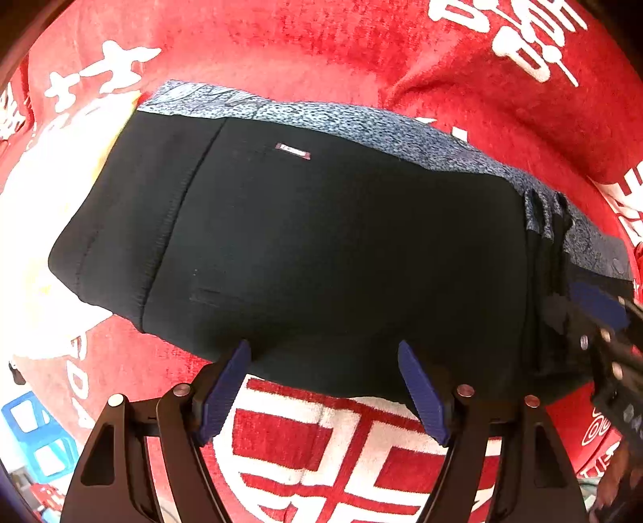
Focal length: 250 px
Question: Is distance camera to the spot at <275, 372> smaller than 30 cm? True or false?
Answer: True

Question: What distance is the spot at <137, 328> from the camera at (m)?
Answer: Approximately 0.141 m

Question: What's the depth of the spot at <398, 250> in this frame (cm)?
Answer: Approximately 15.8 cm

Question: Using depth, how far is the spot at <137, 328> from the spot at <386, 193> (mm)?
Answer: Approximately 206 mm

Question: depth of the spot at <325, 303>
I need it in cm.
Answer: Approximately 14.7 cm

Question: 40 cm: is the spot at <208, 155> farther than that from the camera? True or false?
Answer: False

